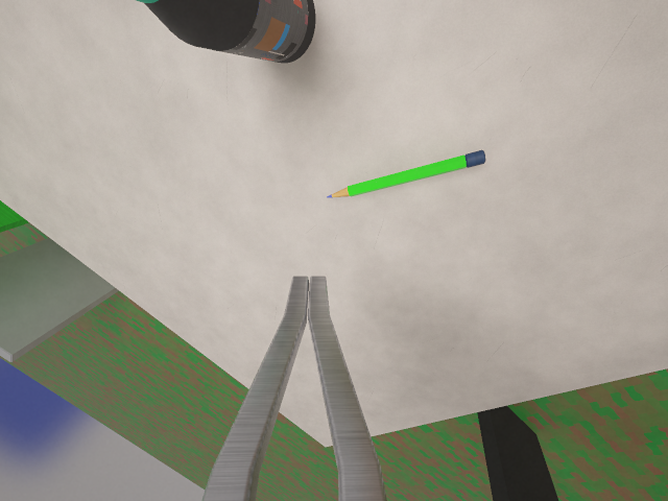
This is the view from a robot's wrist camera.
What is the depth value of the pencil seen at (413,174) in inches? Number only.
8.1

What's the z-distance of the point at (350,366) from the camera in inches? Number only.
14.2

I want to know how far the point at (570,156) is from the camera. Answer in inches. Number only.
7.1

Let me know whether the point at (436,130) is farther from the camera than 5.1 inches. Write 1 for yes and 0 for no.
1

How far back from the lens is the point at (435,286) in inches? Number only.
10.3

Is the gap between the camera and the point at (27,286) smaller than 20 inches? Write 1 for yes and 0 for no.
0

Depth to the point at (108,346), please. Answer in inches. Number only.
79.2

What distance separates the point at (63,135) from the camera in inches? Number only.
11.5

